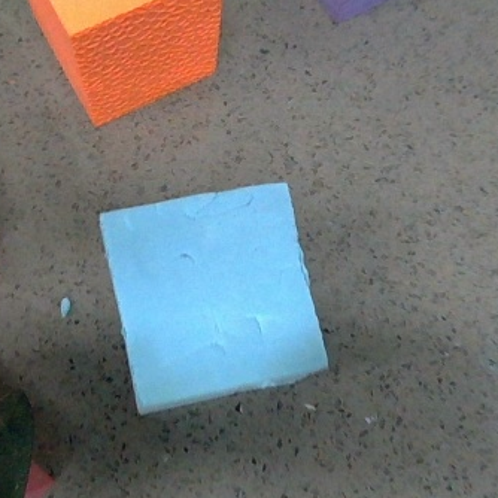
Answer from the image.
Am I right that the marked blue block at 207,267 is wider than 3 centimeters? yes
